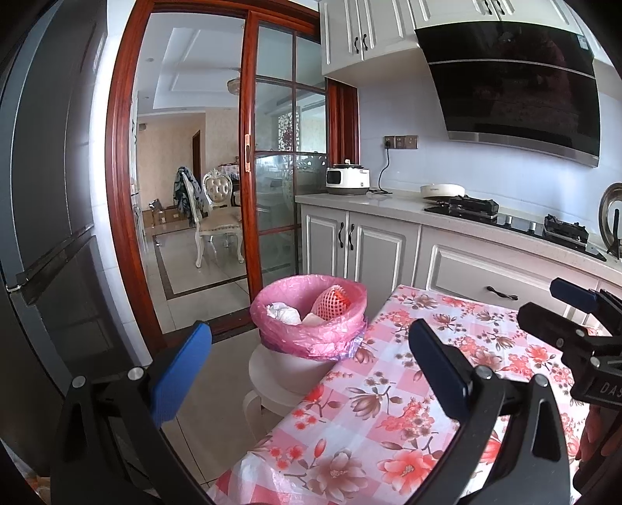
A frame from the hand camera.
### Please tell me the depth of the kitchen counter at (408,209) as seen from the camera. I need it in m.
0.860 m

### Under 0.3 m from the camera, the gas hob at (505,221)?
nope

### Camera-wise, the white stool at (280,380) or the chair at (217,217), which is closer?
the white stool

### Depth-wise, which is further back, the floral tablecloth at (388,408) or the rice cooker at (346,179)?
the rice cooker

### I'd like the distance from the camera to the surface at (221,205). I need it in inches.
134.0 in

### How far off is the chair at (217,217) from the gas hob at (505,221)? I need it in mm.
2877 mm

